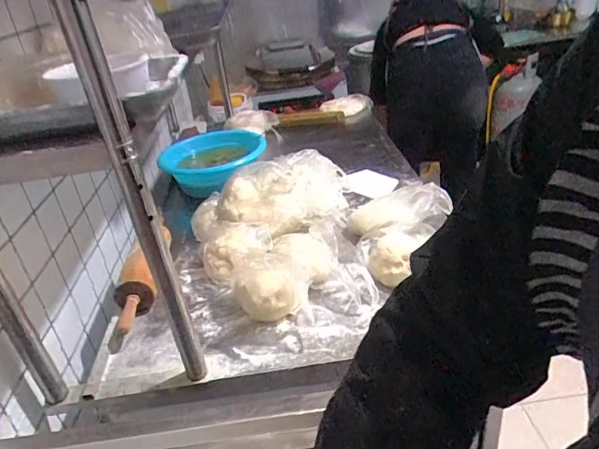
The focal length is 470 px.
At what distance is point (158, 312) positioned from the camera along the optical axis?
1.04 metres

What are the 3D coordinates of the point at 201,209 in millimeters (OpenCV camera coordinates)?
(-274, -43, 1305)

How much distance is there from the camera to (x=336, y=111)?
217.7cm

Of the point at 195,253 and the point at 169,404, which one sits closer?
the point at 169,404

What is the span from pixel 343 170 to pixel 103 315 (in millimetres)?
841

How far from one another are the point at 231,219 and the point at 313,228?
236 mm

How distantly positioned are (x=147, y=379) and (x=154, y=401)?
0.04m

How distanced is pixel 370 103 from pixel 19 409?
1.94m

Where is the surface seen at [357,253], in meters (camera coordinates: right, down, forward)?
(0.135, 0.068, 1.086)

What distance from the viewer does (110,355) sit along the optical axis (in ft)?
3.03

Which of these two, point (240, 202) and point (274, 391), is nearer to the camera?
point (274, 391)

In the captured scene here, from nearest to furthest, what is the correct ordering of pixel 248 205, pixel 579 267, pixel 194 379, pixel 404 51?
pixel 579 267
pixel 194 379
pixel 248 205
pixel 404 51

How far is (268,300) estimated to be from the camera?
924 millimetres

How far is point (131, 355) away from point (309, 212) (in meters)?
0.56

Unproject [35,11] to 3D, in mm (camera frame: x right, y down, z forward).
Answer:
(-571, -460, 1006)

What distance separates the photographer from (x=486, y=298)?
32.8 centimetres

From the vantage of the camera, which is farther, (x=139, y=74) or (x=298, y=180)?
(x=298, y=180)

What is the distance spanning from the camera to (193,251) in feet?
4.08

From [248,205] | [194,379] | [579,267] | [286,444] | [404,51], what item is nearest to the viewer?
[579,267]

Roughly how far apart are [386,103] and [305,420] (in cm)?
198.0

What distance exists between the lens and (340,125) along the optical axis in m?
2.08

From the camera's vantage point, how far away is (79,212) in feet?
3.73

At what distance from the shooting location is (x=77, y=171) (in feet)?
2.07
